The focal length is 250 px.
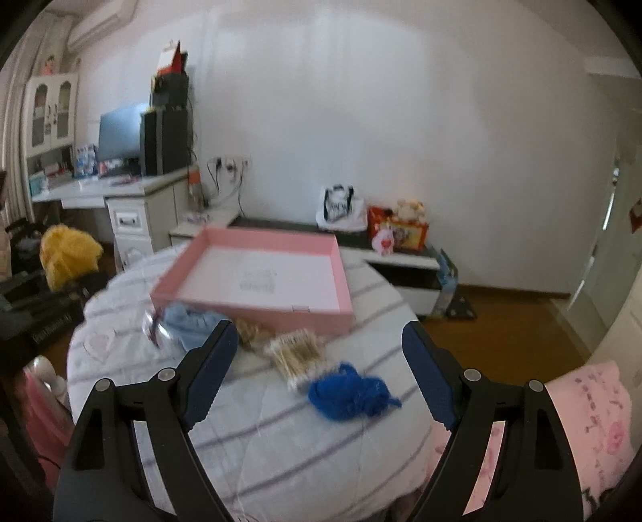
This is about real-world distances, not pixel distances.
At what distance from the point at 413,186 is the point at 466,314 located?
37.78 inches

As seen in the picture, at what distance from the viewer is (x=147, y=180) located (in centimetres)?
101.0

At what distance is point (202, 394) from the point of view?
70 mm

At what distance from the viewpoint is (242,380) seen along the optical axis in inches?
9.96

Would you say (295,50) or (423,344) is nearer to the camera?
(423,344)

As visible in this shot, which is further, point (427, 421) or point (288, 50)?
point (288, 50)

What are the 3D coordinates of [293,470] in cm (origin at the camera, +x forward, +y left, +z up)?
(16.5, 2.3, -19.5)

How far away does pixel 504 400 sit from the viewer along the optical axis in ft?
0.177

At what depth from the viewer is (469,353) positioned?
1.215 metres

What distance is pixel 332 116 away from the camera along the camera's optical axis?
123.9 centimetres

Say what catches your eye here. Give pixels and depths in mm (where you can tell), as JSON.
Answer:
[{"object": "empty pink tray", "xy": [257, 305]}, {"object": "round table", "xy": [281, 434], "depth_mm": 200}, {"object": "light-blue cloth", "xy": [193, 325], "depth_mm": 252}]

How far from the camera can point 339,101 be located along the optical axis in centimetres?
119.5

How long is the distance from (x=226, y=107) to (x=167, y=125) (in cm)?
38.1

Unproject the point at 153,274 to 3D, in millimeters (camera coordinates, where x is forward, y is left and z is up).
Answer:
(398, 316, -31)

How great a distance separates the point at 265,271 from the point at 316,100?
1182 mm

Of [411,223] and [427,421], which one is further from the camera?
[411,223]

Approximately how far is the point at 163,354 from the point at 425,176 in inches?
60.47

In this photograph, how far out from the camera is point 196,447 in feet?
0.542
